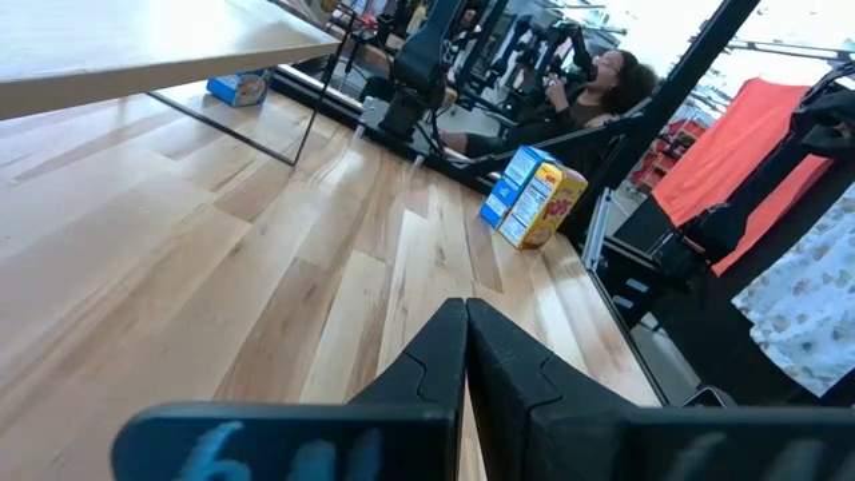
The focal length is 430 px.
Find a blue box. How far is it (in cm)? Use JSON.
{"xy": [238, 88], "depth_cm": 55.2}
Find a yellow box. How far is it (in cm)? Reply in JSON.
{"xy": [553, 189], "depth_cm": 58.6}
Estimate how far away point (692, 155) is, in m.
3.41
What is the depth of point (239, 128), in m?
0.51
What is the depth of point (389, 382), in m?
0.06
